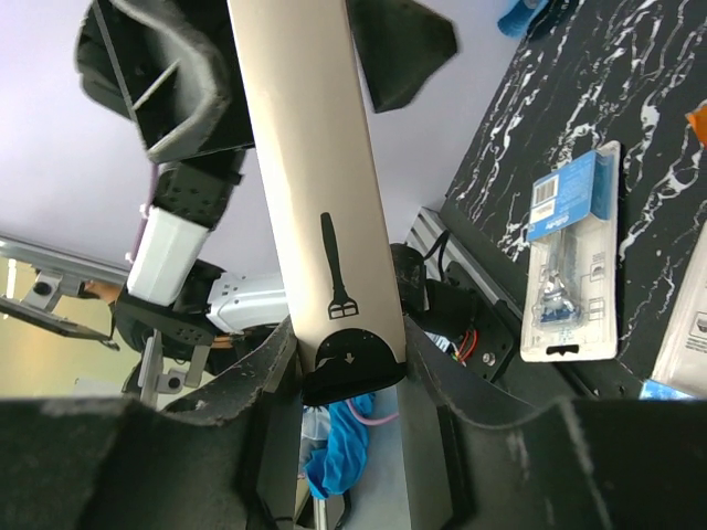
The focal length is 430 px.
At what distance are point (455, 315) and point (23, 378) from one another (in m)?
2.763

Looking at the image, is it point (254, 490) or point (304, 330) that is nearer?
point (254, 490)

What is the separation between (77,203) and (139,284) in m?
0.358

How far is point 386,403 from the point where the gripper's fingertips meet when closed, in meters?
0.565

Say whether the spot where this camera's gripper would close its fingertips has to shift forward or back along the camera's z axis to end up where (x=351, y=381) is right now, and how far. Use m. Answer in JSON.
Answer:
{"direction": "back", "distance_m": 0.026}

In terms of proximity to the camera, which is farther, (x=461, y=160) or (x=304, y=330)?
(x=461, y=160)

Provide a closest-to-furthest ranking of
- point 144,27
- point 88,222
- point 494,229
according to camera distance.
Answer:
1. point 144,27
2. point 494,229
3. point 88,222

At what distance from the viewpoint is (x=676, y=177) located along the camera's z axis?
1.060ft

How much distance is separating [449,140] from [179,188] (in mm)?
521

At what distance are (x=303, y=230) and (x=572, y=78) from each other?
0.489 m

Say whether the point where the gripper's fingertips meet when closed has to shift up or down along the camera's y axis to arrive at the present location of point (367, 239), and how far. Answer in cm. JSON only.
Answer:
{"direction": "up", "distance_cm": 2.8}

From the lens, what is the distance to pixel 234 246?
0.785 m

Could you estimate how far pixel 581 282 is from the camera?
0.378 metres

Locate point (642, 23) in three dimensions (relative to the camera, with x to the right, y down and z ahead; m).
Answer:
(0.269, -0.233, 0.405)

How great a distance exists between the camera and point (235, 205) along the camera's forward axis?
74.5cm

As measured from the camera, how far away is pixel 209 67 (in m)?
0.136

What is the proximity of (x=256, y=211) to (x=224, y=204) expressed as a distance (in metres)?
0.409

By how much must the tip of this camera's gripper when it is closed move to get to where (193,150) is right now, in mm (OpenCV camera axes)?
(-71, -72, 42)

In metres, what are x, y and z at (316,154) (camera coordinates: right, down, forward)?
(-0.011, -0.032, 0.118)

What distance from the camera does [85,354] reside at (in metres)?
2.426

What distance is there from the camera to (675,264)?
0.996ft

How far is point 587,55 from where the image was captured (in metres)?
0.468

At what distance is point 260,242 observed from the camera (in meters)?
0.783

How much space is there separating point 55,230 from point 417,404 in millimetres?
830

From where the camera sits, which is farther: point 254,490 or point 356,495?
point 356,495

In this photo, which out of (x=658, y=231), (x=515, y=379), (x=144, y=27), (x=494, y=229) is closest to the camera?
(x=144, y=27)

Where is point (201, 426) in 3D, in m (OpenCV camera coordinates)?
(-0.019, 0.019, 0.051)
